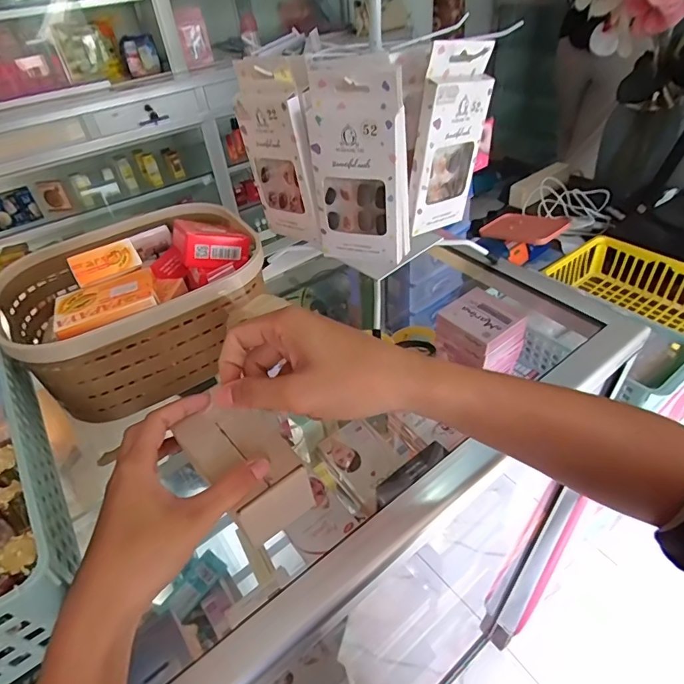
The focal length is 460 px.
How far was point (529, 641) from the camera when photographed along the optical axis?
106.8 cm

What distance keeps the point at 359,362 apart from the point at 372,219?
0.17 metres

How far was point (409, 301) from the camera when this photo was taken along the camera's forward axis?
0.74 m

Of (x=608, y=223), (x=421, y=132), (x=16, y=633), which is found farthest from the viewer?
(x=608, y=223)

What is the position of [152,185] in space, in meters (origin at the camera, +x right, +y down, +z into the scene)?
(-0.673, -0.557, 1.626)

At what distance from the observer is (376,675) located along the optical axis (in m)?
1.10

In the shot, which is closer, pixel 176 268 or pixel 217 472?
pixel 217 472

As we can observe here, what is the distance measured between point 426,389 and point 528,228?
78.1 cm

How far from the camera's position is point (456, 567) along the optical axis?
1299 mm

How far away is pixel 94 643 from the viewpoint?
0.22 metres

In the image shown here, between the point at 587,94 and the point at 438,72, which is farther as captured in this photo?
the point at 587,94

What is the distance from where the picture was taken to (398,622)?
1.18 metres

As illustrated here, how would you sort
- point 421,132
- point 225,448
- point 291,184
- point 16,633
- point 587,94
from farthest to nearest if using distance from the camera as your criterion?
1. point 587,94
2. point 291,184
3. point 421,132
4. point 225,448
5. point 16,633

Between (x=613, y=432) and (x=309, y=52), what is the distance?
0.38 meters

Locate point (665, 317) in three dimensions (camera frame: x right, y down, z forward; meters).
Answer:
(0.576, -0.044, 0.815)

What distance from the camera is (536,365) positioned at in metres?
0.71

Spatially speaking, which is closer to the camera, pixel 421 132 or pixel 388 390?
pixel 388 390

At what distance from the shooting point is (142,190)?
168.7 cm

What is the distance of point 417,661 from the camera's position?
1.12 m

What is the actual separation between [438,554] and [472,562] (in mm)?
93

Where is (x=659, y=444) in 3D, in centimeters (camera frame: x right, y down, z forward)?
(18.2, 5.9, 26.2)

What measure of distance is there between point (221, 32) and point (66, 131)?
1.11 metres

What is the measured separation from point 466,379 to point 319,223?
203 mm
